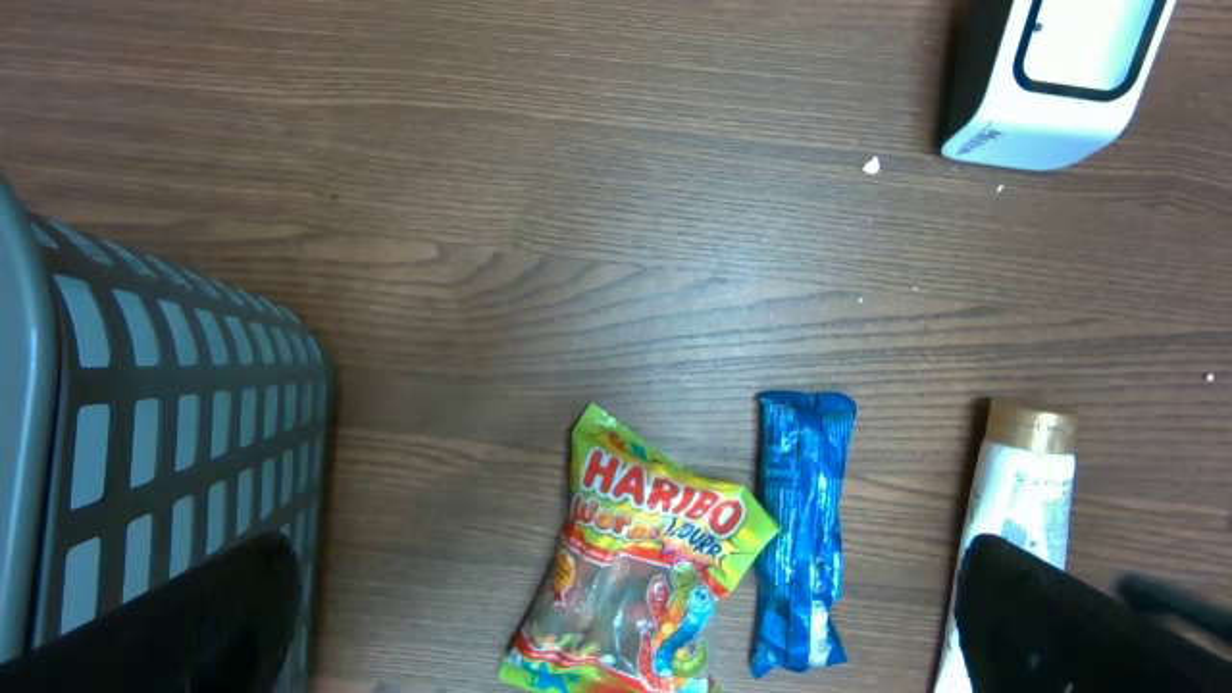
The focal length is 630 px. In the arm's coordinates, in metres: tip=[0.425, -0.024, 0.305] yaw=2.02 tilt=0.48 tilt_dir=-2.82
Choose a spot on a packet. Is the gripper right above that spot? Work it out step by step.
Packet: at (665, 532)
Spot straight below the gripper: (583, 409)
Gap right in the picture ≈ 0.049 m
Gap up in the picture ≈ -0.070 m
Picture right, in the arm's axes = (cos(yaw), sin(yaw)) = (cos(2.02), sin(2.02)) = (-0.434, 0.901)
Picture up, in the arm's axes = (-sin(yaw), cos(yaw)) = (-0.901, -0.434)
Move = gap right × picture right + gap up × picture up = 0.049 × (-0.434, 0.901) + (-0.070) × (-0.901, -0.434) = (0.042, 0.075) m
New position = tip + move = (0.425, -0.024) + (0.042, 0.075) = (0.467, 0.051) m
Distance to move = √(0.042² + 0.075²) = 0.086 m
Lined up (within 0.02 m)? 0.086 ≥ 0.02, so no
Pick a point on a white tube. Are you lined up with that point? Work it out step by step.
White tube: at (1025, 468)
Spot straight below the gripper: (583, 409)
Gap right in the picture ≈ 0.268 m
Gap up in the picture ≈ -0.031 m
Picture right, in the arm's axes = (cos(yaw), sin(yaw)) = (cos(2.02), sin(2.02)) = (-0.434, 0.901)
Picture up, in the arm's axes = (-sin(yaw), cos(yaw)) = (-0.901, -0.434)
Move = gap right × picture right + gap up × picture up = 0.268 × (-0.434, 0.901) + (-0.031) × (-0.901, -0.434) = (-0.088, 0.255) m
New position = tip + move = (0.425, -0.024) + (-0.088, 0.255) = (0.337, 0.231) m
Distance to move = √((-0.088)² + 0.255²) = 0.270 m
Lined up (within 0.02 m)? 0.270 ≥ 0.02, so no
